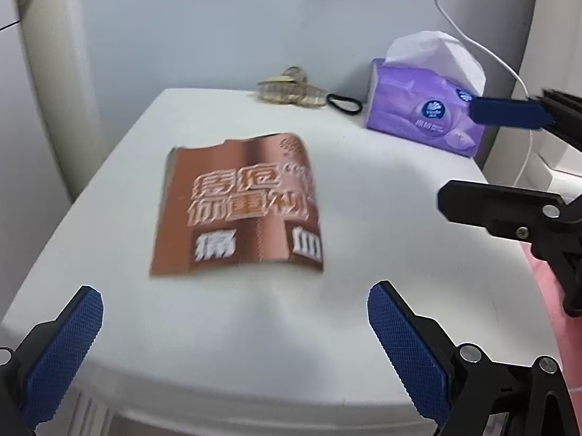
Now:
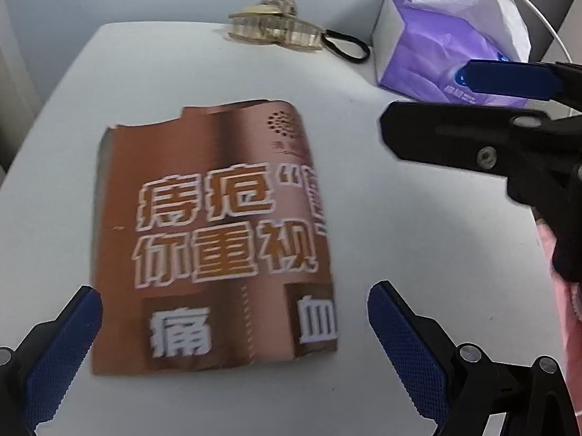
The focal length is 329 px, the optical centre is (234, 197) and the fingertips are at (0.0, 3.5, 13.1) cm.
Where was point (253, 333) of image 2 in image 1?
[262, 244]
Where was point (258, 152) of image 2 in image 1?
[273, 159]
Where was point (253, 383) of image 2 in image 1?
[261, 276]
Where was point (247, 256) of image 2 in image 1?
[261, 206]
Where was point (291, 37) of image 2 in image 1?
[302, 99]
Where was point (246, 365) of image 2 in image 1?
[256, 262]
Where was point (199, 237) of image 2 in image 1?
[232, 198]
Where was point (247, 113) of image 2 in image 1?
[267, 140]
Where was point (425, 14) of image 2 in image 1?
[398, 69]
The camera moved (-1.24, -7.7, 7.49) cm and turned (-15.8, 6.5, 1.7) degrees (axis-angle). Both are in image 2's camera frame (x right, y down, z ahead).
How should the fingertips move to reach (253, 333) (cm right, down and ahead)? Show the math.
Same point in image 1: (262, 244)
Lens distortion: small
With the camera's turn undone = (262, 244) rotated by (15.8, -6.5, -1.7) degrees = (224, 152)
Shift in y = 152 − 333 = -181 px
Pixels from centre = 152 − 197 = -45 px
Depth = (focal length × move down − pixels from centre × move ahead) ÷ shift = (329 × (-7.7) − (-45) × 7.49) ÷ (-181) = (-2533.3 − (-337.05)) ÷ (-181) = -2196.25 ÷ (-181) = 12.1 cm
Right of the camera ≈ 0.8 cm
Down from the camera ≈ 5.4 cm
Offset = (right, down, depth) − fingertips = (0.8, 5.4, 12.1) − (0.0, 3.5, 13.1) = (0.8, 1.9, -1.0) cm
Would the fingertips close on that exact spot? maybe
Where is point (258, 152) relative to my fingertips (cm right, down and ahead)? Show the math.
Same point in image 1: (273, 159)
Lens distortion: small
With the camera's turn undone = (273, 159) rotated by (15.8, -6.5, -1.7) degrees = (234, 61)
Shift in y = 61 − 152 = -91 px
Pixels from centre = 61 − 197 = -136 px
Depth = (focal length × move down − pixels from centre × move ahead) ÷ shift = (329 × (-7.7) − (-136) × 7.49) ÷ (-91) = (-2533.3 − (-1018.64)) ÷ (-91) = -1514.66 ÷ (-91) = 16.6 cm
Right of the camera = (x − centre x) × depth ÷ focal length = (258 − 234) × 16.6 ÷ 329 = 1.2 cm
Down from the camera = (y − centre y) × depth ÷ focal length = (152 − 197) × 16.6 ÷ 329 = -2.3 cm
Offset = (right, down, depth) − fingertips = (1.2, -2.3, 16.6) − (0.0, 3.5, 13.1) = (1.2, -5.8, 3.5) cm
Would the fingertips close on that exact spot? no
